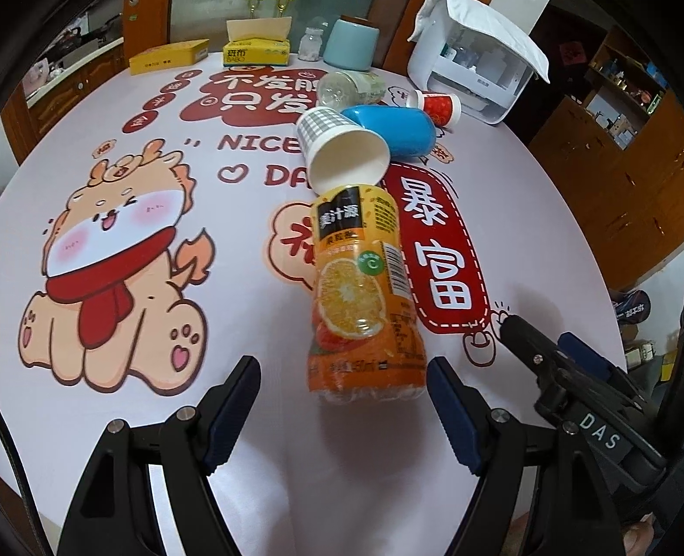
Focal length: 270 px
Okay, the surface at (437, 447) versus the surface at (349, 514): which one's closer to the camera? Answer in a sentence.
In the comparison between the surface at (437, 447) and the surface at (349, 514), the closer to the camera is the surface at (349, 514).
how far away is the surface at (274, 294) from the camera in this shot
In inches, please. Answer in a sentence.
In this image, the depth of the surface at (274, 294) is roughly 7 inches.
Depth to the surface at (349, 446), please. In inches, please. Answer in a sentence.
The range from the camera to the surface at (349, 446) is 6 inches.
